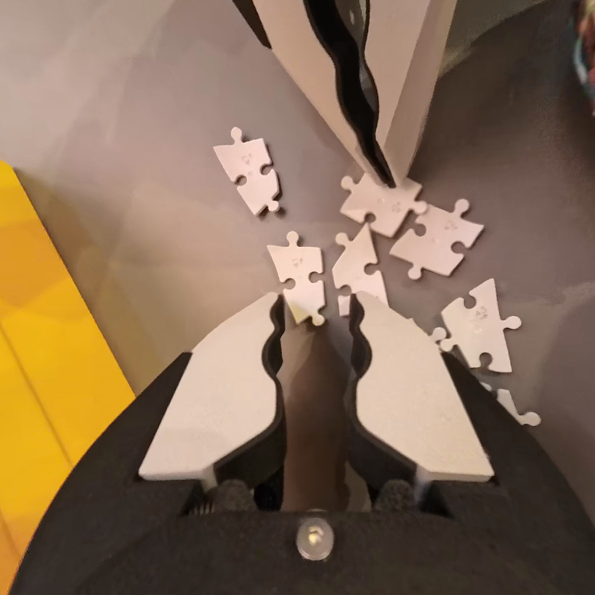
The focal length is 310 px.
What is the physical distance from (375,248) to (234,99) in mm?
105

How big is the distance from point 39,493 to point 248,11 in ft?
0.573

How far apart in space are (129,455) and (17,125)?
0.226m

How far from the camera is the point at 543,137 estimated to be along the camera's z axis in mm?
134

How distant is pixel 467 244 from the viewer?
13.7cm

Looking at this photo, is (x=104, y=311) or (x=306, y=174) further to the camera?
(x=104, y=311)

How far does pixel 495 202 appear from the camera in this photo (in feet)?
0.450

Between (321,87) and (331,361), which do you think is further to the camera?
(331,361)

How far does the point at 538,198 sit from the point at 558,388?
8.3cm

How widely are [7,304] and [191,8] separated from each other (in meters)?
0.170

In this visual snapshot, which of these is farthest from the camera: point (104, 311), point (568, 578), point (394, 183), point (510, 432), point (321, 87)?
point (104, 311)

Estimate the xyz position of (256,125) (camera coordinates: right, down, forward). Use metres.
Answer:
(-0.019, -0.085, 0.166)

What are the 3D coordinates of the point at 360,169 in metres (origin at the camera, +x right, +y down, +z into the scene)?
(0.031, -0.060, 0.152)

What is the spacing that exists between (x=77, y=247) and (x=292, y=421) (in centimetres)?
15.4

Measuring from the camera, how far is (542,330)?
0.423ft

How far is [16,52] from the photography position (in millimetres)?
203

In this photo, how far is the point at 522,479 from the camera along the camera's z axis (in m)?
0.055

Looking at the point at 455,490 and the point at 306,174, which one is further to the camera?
the point at 306,174

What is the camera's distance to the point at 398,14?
91 millimetres

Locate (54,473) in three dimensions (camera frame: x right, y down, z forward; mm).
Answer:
(-85, 63, 113)

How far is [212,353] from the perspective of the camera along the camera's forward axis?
9.3 centimetres

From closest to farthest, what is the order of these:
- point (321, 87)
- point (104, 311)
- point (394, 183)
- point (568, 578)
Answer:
point (568, 578) < point (321, 87) < point (394, 183) < point (104, 311)

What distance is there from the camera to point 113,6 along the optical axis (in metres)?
0.189
